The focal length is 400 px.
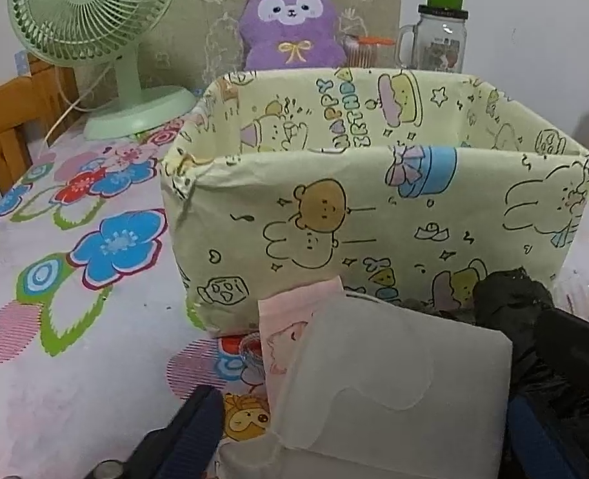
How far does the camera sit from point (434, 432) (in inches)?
3.70

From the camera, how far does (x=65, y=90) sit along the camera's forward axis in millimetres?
556

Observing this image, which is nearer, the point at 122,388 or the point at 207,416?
the point at 207,416

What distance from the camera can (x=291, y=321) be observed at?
0.162 m

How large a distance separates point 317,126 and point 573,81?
2.331 ft

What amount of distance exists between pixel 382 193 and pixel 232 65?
1.838ft

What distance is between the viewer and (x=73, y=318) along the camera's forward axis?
0.727 ft

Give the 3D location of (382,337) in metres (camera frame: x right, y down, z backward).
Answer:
(0.027, 0.030, -0.117)

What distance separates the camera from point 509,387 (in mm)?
104

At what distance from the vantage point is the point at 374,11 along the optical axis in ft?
1.881

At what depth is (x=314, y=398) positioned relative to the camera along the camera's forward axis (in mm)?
103

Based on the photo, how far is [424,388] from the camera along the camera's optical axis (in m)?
0.103

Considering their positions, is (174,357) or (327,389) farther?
(174,357)

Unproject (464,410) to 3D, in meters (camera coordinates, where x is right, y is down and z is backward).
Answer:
(0.047, 0.048, -0.098)

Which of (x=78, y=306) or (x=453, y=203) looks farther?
(x=78, y=306)

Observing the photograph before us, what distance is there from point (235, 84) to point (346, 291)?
168 millimetres

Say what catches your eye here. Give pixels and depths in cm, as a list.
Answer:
- pale yellow cartoon-print box (380,219): 15.4 cm
- black crumpled bag (515,309): 13.8 cm
- pink packet (289,328): 15.8 cm
- purple plush toy (289,25): 48.4 cm
- green fan (102,6): 34.8 cm

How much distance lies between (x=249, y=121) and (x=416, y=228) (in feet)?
0.538
